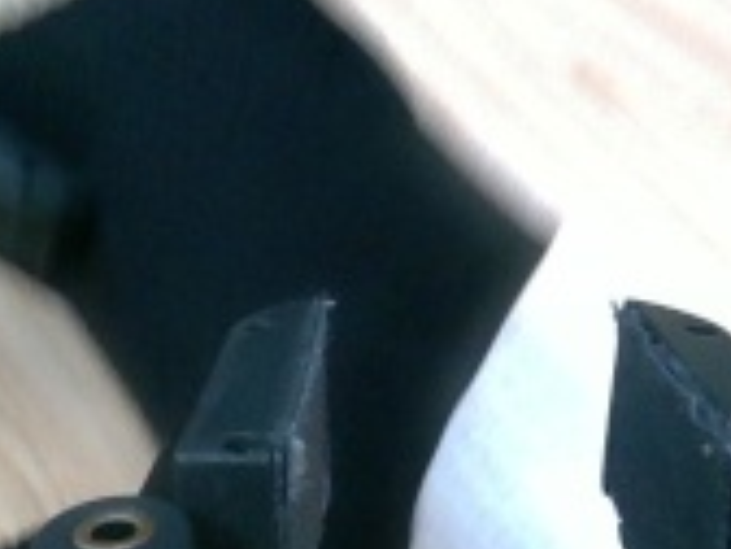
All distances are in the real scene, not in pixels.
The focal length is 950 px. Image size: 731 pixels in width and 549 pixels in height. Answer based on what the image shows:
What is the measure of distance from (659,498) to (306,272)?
0.078 metres

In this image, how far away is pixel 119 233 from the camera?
0.159 metres

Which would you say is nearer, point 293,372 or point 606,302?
point 293,372

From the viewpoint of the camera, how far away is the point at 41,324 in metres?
0.269

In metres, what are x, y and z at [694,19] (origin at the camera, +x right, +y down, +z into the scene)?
(0.115, -0.088, 0.335)

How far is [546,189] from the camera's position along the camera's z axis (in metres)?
0.288

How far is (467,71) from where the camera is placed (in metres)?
0.325

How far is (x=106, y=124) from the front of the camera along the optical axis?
15.7 cm

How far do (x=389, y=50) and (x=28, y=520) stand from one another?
0.197 m

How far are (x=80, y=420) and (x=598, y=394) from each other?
135mm

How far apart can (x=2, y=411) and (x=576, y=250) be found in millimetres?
164

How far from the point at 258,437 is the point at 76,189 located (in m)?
0.096

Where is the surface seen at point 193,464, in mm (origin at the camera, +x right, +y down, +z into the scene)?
(-13, 14, 71)

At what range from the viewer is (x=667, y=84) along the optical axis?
31.4cm

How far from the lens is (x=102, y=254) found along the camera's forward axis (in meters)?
0.160

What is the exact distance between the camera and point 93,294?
16.3 centimetres

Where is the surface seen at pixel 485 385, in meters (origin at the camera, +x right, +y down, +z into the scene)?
(0.031, 0.029, 0.245)

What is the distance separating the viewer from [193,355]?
155 mm
